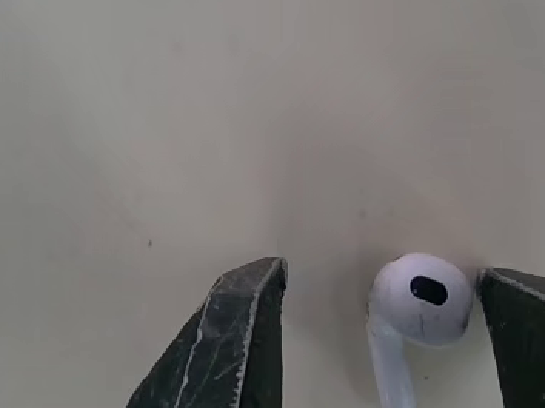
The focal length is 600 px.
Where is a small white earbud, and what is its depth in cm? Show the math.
Position in the image: (419, 300)
Opposite edges: (375, 378), (446, 260)
Span in pixels = sqrt((446 - 375)**2 + (378 - 260)**2) = 138 px
True span ~ 2.3 cm
Depth = focal length * true span / span in pixels = 600 * 2.3 / 138 = 10.0 cm
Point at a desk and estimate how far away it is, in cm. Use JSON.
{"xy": [83, 76], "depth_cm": 10.3}
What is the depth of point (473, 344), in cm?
10.2
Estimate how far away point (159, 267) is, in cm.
10.9
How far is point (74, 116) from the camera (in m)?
0.104
